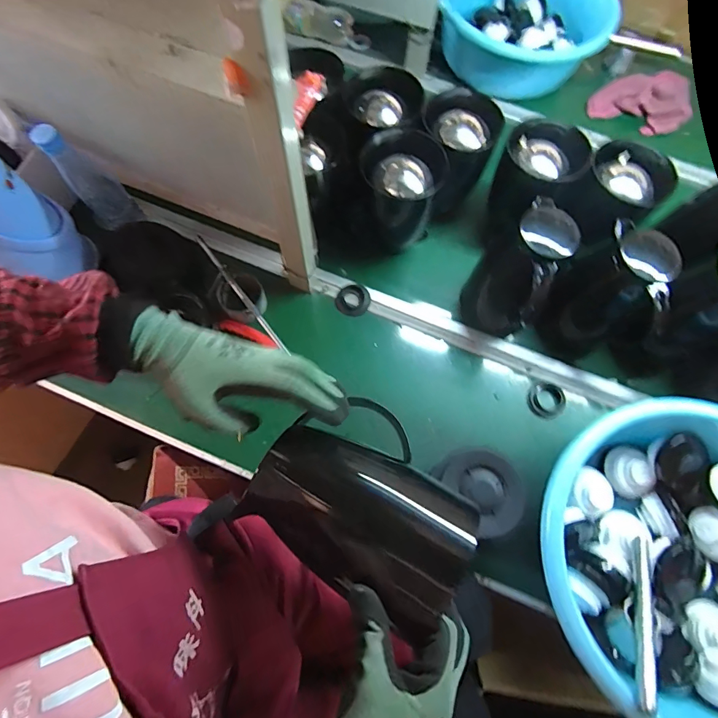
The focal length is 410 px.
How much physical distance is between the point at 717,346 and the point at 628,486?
25.5cm

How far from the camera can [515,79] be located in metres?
0.88

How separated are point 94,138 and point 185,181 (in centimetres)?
15.4

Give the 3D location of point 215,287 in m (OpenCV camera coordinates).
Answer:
(-0.252, -0.126, 0.724)

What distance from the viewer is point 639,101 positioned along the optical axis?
0.90 m

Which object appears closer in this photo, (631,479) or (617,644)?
(617,644)

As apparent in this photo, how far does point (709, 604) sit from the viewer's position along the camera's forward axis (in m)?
0.57

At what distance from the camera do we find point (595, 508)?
0.59 metres

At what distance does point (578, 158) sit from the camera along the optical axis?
0.64 meters

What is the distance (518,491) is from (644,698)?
0.23 m

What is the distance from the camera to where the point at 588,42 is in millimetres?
807

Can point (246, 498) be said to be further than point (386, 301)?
No

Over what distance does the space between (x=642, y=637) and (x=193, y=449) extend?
64.6cm

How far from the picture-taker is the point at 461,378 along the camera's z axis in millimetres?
713

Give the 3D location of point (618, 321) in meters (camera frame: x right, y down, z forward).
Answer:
(0.397, -0.057, 0.627)

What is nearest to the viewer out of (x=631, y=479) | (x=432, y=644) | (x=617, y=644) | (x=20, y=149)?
(x=432, y=644)

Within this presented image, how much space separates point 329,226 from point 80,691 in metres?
0.70

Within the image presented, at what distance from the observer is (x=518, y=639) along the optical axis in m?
0.66

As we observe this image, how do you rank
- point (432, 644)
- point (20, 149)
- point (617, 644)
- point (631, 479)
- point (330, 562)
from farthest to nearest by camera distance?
1. point (20, 149)
2. point (631, 479)
3. point (617, 644)
4. point (330, 562)
5. point (432, 644)

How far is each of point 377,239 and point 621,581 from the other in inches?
25.38

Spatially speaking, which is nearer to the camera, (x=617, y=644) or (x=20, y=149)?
(x=617, y=644)

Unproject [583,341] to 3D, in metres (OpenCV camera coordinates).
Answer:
(0.375, -0.030, 0.685)

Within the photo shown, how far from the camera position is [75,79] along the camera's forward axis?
1.860 ft
